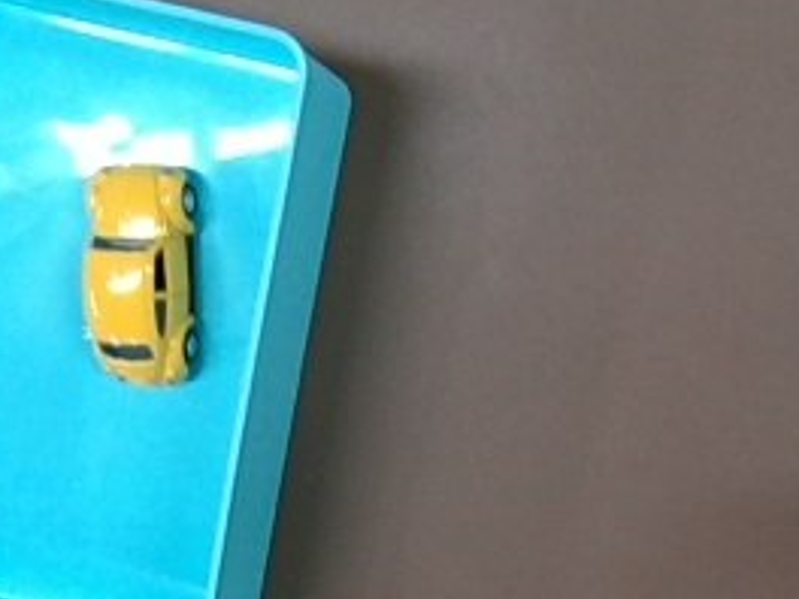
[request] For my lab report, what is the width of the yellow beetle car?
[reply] 4.8cm
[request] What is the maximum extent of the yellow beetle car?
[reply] 10.0cm
